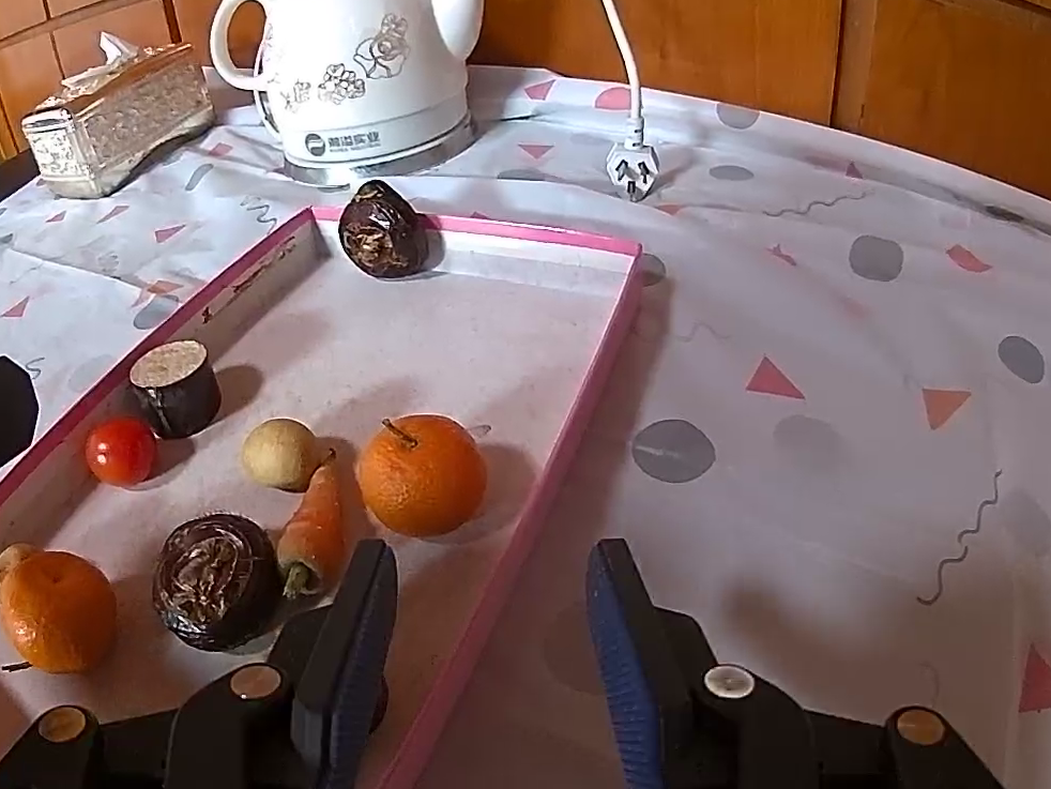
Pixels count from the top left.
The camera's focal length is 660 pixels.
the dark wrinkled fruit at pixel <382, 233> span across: 49 millimetres
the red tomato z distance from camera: 221 millimetres
